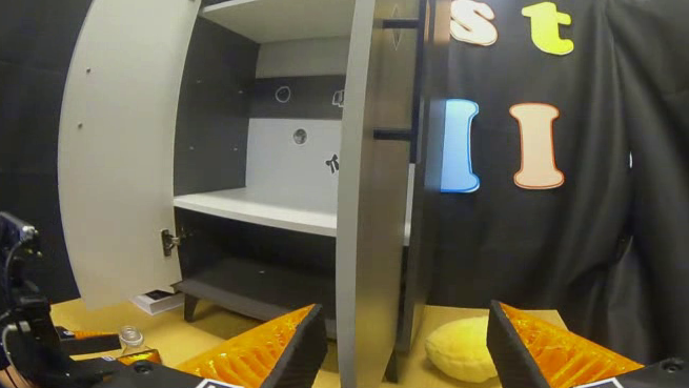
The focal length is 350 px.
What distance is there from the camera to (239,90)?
2.400 feet

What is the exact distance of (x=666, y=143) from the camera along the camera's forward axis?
572 mm

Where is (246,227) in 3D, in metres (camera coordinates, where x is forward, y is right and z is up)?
(0.910, -0.277, -0.109)

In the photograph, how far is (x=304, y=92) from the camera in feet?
2.48

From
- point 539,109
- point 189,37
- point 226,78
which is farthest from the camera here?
point 539,109

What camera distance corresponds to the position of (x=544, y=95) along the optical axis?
84.6cm

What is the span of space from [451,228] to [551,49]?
74.2 cm

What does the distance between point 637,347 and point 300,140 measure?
1.14 m

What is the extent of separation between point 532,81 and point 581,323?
943mm

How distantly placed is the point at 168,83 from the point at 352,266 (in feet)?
1.82

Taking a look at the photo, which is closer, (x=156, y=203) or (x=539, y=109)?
(x=156, y=203)

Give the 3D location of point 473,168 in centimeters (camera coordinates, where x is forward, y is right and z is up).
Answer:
(88.3, 36.1, 7.8)

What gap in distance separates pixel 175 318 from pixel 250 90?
0.69 metres

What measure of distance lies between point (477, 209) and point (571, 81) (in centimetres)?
57.6

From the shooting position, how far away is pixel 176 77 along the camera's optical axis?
0.56 m

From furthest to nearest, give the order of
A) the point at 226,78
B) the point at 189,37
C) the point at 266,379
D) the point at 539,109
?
the point at 539,109 → the point at 226,78 → the point at 189,37 → the point at 266,379

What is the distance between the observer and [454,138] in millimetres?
831

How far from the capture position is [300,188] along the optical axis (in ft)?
2.64

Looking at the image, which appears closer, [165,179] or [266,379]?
[266,379]

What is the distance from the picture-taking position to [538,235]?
2.915 feet

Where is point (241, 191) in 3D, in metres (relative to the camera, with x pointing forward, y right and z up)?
(0.770, -0.246, 0.002)

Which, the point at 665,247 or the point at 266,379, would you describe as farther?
the point at 665,247

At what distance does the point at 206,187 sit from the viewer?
0.72 meters
